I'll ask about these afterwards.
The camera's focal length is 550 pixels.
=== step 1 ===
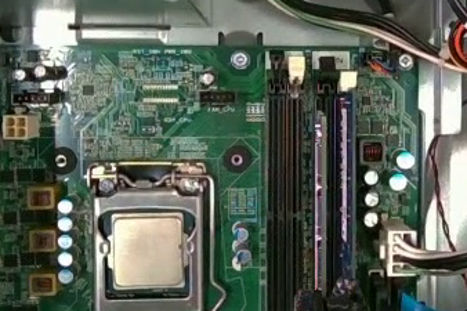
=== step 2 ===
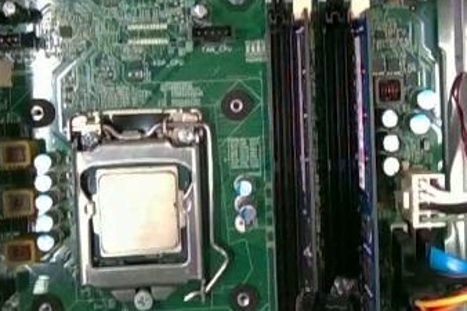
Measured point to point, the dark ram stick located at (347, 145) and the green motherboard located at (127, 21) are 4 inches apart.
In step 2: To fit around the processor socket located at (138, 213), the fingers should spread 2 inches.
